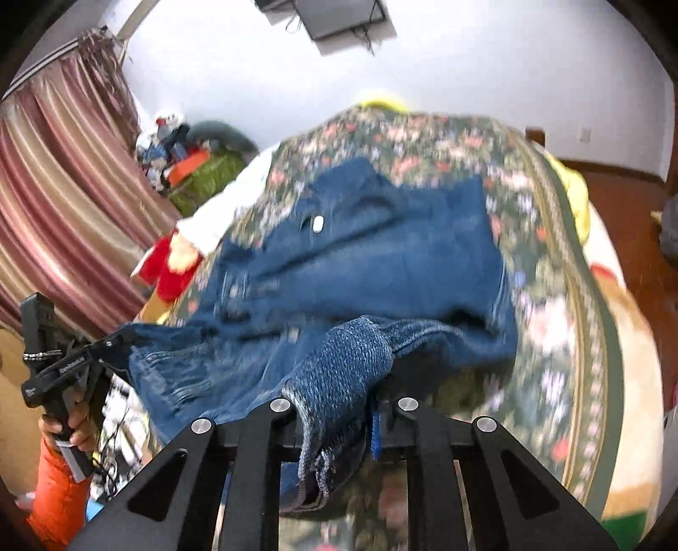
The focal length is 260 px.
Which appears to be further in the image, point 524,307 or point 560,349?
point 524,307

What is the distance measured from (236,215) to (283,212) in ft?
0.706

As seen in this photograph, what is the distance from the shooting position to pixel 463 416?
0.187 metres

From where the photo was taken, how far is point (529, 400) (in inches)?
6.55

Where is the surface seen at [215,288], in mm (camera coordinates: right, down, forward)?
(-227, 6, 430)

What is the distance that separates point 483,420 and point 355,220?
33.5 centimetres

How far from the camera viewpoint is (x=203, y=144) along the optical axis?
1328 millimetres

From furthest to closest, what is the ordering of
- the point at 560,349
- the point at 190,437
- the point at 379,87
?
the point at 379,87 > the point at 560,349 > the point at 190,437

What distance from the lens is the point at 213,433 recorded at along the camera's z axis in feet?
0.208

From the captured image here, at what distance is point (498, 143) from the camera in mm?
408

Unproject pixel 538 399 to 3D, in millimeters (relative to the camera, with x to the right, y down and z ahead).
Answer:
(171, 99, 162)

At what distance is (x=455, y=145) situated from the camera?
454 millimetres

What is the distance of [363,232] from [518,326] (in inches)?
8.87

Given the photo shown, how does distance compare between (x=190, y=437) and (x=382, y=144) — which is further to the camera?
(x=382, y=144)

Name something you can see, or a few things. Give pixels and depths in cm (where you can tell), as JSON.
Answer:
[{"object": "floral bedspread", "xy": [551, 296], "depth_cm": 20.6}, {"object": "orange sleeve", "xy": [55, 499]}]

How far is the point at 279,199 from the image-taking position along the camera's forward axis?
2.001ft

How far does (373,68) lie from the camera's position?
3.311 feet

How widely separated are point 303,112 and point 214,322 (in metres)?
1.441
